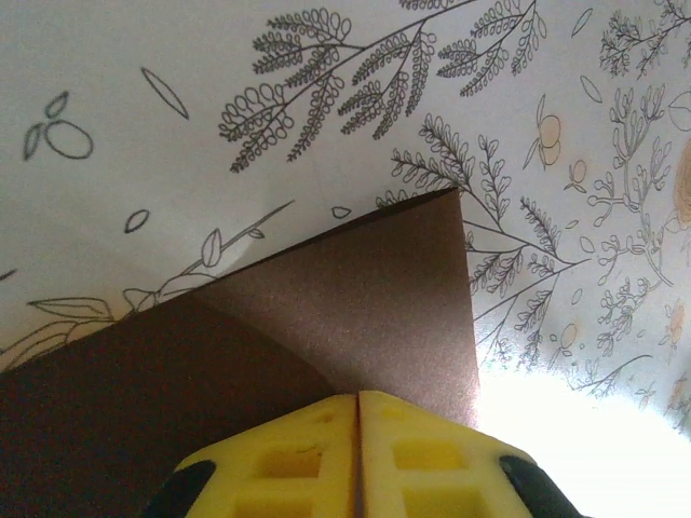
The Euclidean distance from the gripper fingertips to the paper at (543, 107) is 9.1 centimeters.
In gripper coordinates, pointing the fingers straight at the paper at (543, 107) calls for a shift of 4.9 centimeters to the right and 6.0 centimeters up.
